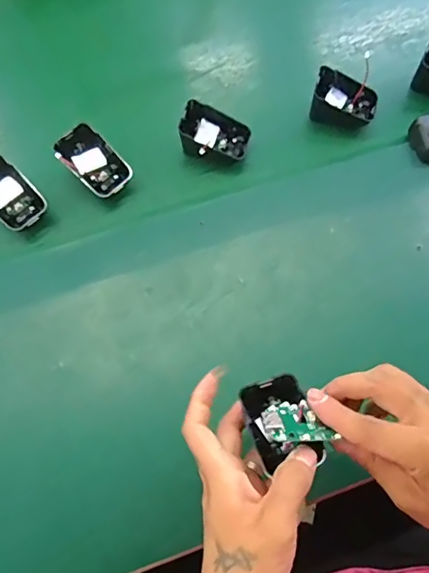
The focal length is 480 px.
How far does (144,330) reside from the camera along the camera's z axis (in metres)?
0.440

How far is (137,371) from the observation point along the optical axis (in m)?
0.431

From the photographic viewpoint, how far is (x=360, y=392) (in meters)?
0.298

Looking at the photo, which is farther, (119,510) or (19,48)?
(19,48)

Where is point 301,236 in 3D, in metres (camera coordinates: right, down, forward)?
(0.085, -0.046, 0.465)

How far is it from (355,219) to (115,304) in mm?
245

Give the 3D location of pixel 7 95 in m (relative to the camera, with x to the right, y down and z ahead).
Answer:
(-0.250, -0.228, 0.640)

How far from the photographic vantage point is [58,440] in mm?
422

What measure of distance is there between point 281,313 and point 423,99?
0.301 m

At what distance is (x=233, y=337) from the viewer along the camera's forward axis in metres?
0.442

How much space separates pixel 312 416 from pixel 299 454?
0.086 feet

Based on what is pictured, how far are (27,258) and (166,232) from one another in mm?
135

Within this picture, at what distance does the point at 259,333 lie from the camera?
1.454 feet

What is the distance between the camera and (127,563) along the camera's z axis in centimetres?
39.3

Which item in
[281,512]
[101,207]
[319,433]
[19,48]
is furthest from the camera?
[19,48]

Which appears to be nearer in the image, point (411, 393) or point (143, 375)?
point (411, 393)

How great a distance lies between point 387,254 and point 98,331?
28.4 cm

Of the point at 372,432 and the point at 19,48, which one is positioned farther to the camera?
the point at 19,48

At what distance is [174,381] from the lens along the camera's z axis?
43.0 centimetres

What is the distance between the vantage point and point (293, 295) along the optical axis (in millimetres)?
451

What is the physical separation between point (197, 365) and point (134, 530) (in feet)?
0.491

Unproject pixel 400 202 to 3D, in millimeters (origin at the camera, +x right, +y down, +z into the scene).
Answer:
(188, -83, 479)

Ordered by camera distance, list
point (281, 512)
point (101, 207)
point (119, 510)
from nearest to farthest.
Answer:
point (281, 512) → point (119, 510) → point (101, 207)
